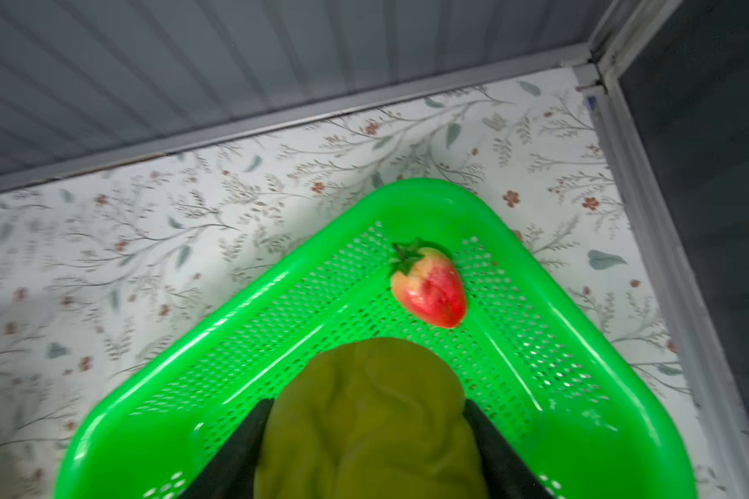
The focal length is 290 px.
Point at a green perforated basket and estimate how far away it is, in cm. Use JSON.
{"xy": [541, 371], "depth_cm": 23.2}
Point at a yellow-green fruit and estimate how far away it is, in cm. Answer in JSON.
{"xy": [381, 382], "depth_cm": 8.1}
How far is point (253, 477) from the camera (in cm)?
7.7
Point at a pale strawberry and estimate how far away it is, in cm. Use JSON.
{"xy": [427, 285], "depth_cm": 24.4}
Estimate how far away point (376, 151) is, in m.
0.341
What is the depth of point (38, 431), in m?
0.325
